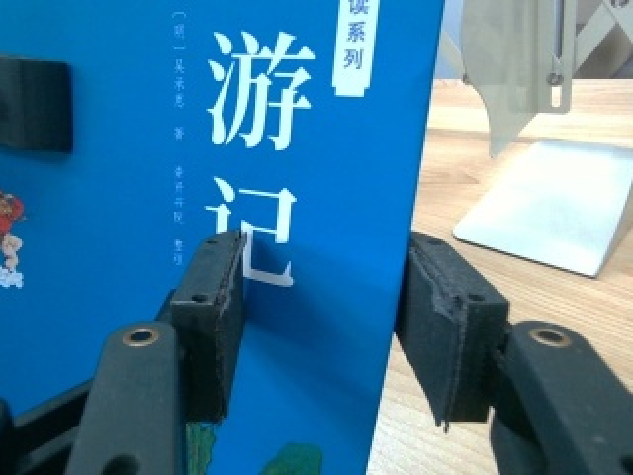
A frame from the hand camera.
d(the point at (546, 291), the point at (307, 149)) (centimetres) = 19
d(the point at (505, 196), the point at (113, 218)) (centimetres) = 26
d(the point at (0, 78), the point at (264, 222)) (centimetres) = 8
